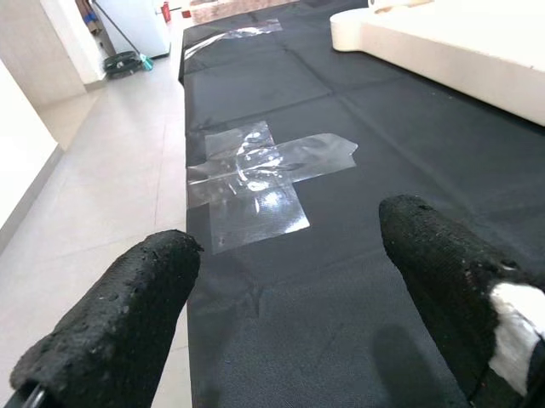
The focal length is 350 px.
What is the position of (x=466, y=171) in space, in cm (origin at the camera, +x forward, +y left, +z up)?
(20.9, -11.3, 2.1)

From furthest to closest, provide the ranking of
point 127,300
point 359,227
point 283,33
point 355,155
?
point 283,33
point 355,155
point 359,227
point 127,300

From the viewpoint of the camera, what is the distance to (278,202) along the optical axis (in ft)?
0.73

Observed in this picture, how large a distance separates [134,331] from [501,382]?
2.59 inches

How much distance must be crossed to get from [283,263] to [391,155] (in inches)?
4.50

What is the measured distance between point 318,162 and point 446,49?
0.15 m

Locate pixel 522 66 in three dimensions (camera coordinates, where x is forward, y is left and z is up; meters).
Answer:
(0.229, -0.160, 0.092)

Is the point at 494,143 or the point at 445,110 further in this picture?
the point at 445,110

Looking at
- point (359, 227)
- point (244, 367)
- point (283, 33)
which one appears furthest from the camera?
point (283, 33)

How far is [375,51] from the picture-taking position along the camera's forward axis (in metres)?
0.39

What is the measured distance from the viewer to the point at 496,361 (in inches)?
2.38

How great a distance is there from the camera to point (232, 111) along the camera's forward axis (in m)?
0.35

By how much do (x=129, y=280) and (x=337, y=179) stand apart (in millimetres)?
177

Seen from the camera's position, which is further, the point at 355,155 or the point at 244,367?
the point at 355,155

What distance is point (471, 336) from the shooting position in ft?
0.21

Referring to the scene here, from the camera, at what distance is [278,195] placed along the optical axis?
22.9cm

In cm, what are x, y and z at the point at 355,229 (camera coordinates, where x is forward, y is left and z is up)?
(19.1, -4.2, -1.3)

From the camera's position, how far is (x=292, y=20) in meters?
0.61

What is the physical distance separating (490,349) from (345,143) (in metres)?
0.21

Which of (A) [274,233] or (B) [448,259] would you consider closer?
(B) [448,259]

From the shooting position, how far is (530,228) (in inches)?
6.59

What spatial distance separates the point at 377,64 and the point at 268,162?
0.661 ft

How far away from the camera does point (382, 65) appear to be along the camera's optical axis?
370mm
